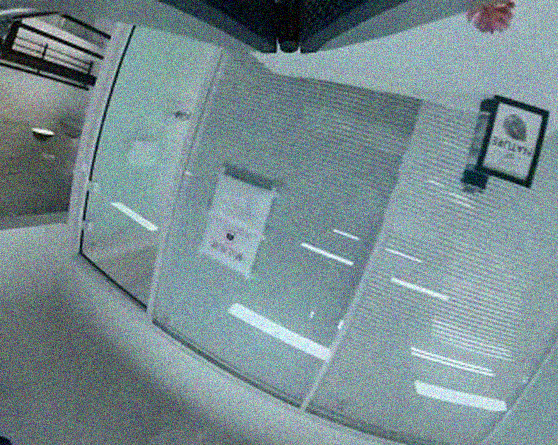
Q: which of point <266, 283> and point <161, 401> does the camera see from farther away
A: Point <161, 401>
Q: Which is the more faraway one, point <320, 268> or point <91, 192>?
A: Point <91, 192>
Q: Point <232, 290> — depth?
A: Roughly 1.39 metres
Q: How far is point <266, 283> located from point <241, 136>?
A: Roughly 0.76 metres
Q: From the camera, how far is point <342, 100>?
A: Roughly 1.05 metres
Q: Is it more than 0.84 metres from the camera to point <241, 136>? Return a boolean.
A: True
